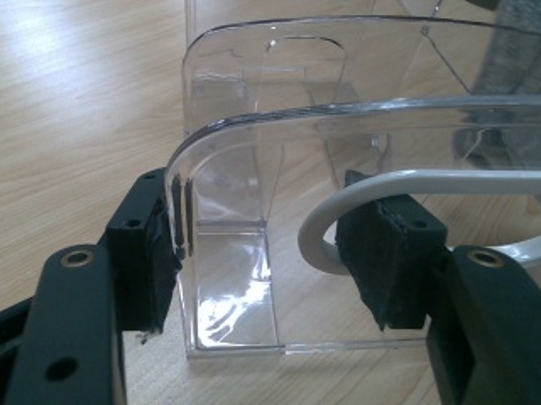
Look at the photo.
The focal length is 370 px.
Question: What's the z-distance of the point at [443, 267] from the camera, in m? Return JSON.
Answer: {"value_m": 0.078}

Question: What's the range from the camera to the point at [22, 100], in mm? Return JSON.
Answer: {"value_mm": 273}

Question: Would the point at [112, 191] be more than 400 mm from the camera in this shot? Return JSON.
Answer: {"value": false}

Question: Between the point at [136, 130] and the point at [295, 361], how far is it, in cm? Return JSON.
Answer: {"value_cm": 19.4}

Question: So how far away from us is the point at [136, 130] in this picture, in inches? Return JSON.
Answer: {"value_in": 10.5}

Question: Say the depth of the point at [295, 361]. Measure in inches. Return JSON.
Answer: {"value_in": 7.1}

